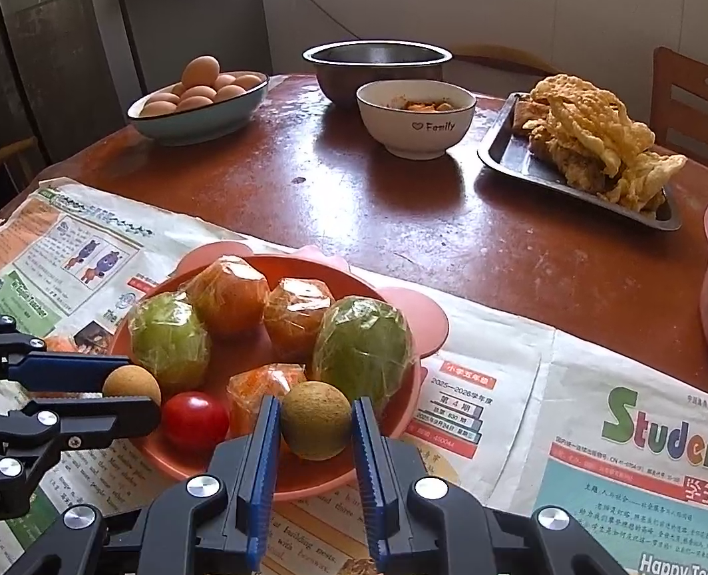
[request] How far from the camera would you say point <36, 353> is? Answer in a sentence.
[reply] The depth is 13 cm.
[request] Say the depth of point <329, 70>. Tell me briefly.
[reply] 43 cm, roughly.
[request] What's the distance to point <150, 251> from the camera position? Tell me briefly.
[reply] Roughly 28 cm from the viewpoint.
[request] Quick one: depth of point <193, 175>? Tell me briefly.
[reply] Roughly 38 cm from the viewpoint.
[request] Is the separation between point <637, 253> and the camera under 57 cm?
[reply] Yes
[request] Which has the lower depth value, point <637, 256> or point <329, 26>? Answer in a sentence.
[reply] Point <637, 256> sits closer.
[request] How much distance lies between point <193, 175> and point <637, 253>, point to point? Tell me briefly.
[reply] Looks like 41 cm.
